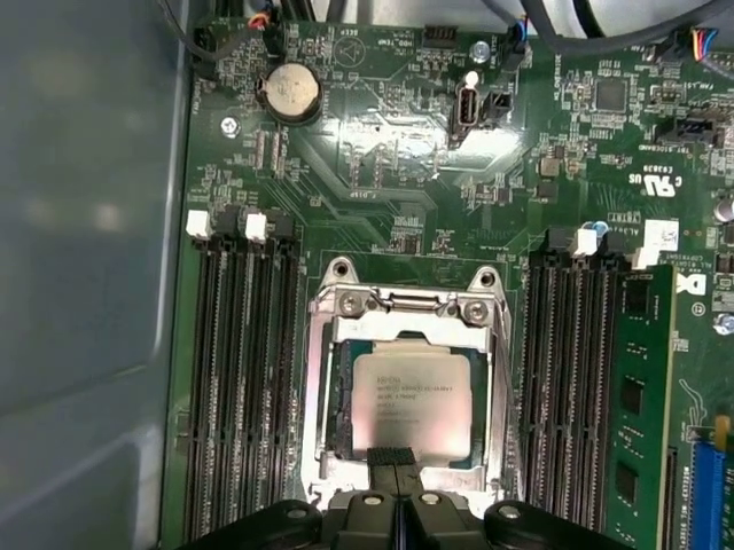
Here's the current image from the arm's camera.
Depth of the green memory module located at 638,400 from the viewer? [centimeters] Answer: 15.1 centimeters from the camera.
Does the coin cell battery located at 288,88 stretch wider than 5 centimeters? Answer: nope
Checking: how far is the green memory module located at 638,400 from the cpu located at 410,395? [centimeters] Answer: Roughly 7.6 centimeters.
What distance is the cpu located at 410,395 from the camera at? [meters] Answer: The cpu located at 410,395 sits about 0.156 meters away.
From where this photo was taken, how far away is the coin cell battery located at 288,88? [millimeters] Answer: Approximately 170 millimeters.
